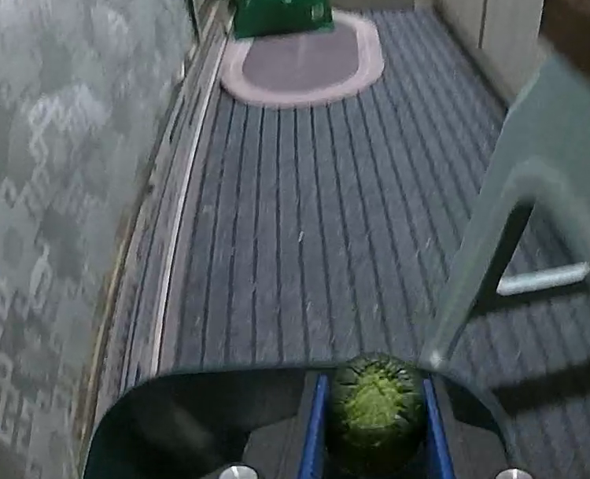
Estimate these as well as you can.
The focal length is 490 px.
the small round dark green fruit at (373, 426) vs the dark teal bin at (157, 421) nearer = small round dark green fruit
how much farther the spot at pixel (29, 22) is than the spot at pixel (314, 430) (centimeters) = 24.6
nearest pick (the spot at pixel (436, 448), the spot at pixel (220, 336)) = spot at pixel (436, 448)
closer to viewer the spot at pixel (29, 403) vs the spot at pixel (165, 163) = spot at pixel (29, 403)
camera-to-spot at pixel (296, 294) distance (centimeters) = 64.0
